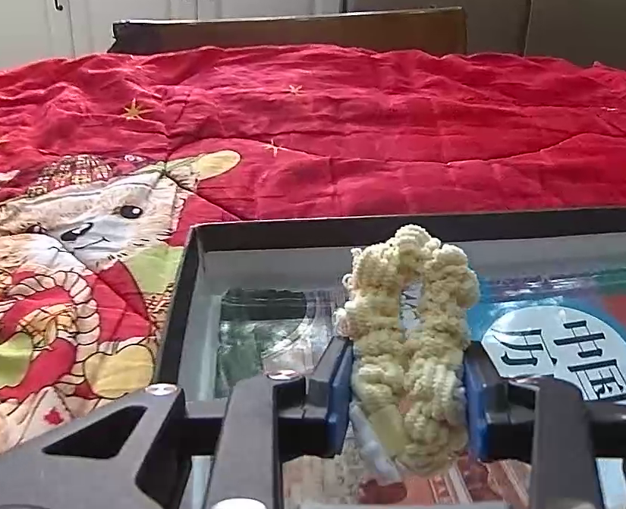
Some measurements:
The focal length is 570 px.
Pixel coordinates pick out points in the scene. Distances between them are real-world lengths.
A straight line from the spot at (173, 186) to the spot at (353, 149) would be 13 cm long.
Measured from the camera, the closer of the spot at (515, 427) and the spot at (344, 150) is the spot at (515, 427).
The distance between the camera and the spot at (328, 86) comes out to 46 cm.
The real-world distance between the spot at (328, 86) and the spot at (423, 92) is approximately 8 cm.
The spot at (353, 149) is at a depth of 38 cm.
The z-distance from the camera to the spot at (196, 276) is 24 cm.
